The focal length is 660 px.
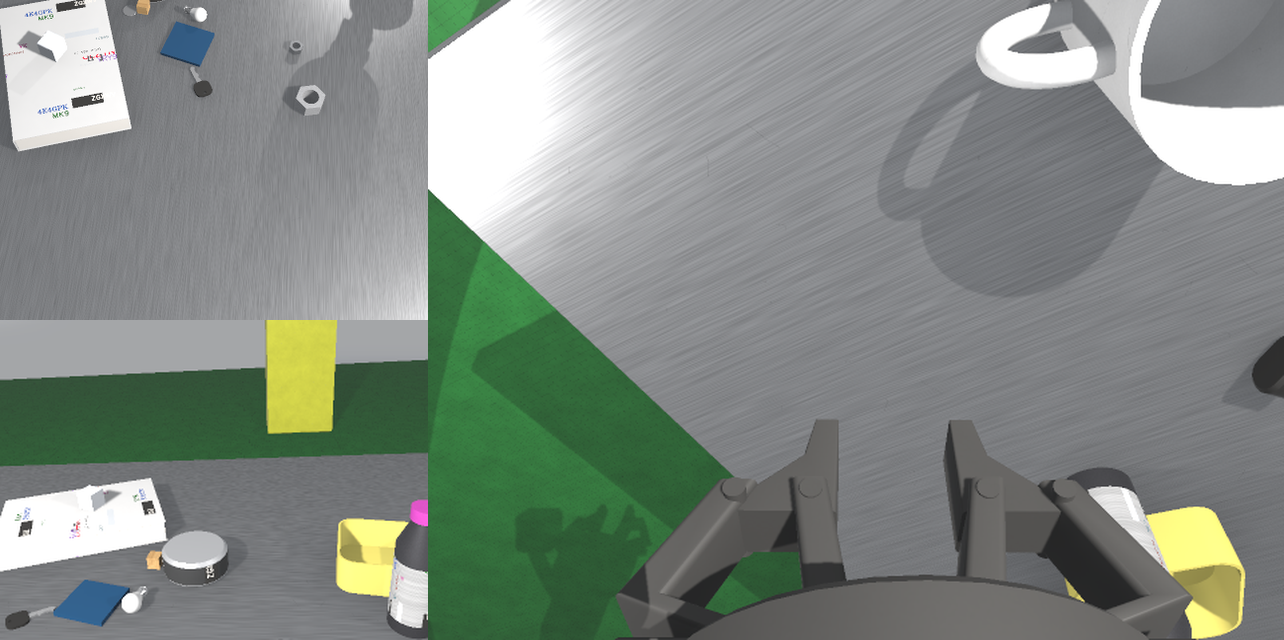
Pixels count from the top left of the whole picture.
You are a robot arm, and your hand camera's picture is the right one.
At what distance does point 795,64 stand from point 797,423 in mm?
213

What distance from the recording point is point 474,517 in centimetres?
155.6

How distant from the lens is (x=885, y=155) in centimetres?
29.0

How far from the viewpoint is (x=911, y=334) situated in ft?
1.166

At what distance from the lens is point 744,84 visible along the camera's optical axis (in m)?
0.270

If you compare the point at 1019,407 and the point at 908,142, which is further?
the point at 1019,407

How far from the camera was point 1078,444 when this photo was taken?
41.4 cm

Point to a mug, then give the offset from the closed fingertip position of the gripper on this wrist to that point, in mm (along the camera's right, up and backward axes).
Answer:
(1184, 75), offset (124, 127, -114)

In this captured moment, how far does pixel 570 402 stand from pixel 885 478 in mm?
1068

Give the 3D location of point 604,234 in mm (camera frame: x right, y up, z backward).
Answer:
(-119, 41, -314)

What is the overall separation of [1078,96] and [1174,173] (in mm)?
62

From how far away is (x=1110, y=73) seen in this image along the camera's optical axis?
19.8cm

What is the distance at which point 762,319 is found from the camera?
13.70 inches

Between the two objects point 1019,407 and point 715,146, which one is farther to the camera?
point 1019,407

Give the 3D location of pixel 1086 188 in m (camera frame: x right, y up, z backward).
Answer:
(0.105, 0.060, -0.302)

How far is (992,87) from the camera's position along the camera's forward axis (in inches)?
10.71

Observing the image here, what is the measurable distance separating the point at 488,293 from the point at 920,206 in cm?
107.5
